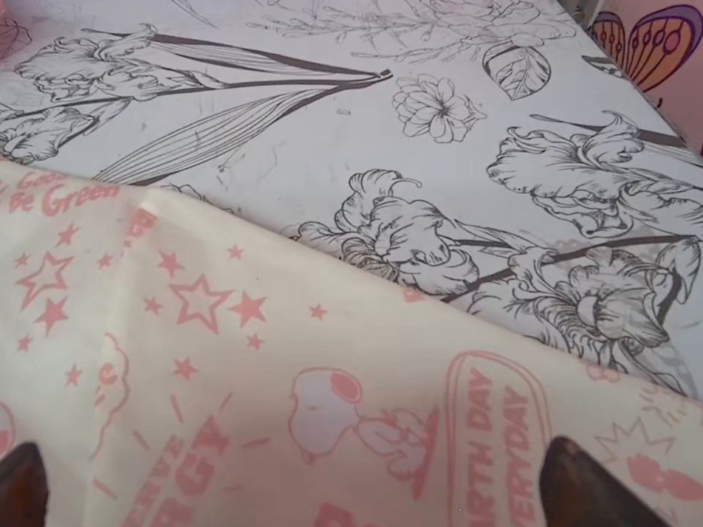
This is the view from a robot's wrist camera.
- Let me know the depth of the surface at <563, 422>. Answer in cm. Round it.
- From the lens, the surface at <563, 422> is about 20 cm away.
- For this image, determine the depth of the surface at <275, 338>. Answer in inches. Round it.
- The estimated depth of the surface at <275, 338> from the camera is 8 in.
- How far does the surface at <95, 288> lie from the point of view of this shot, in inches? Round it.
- From the viewpoint of this photo, the surface at <95, 288> is 7 in away.
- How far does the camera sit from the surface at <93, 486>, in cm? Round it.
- From the viewpoint of this photo, the surface at <93, 486> is 14 cm away.
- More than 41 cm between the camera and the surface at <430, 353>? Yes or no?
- No.
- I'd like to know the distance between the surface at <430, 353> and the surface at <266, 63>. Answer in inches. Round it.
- Measured point to point, the surface at <430, 353> and the surface at <266, 63> are 9 in apart.
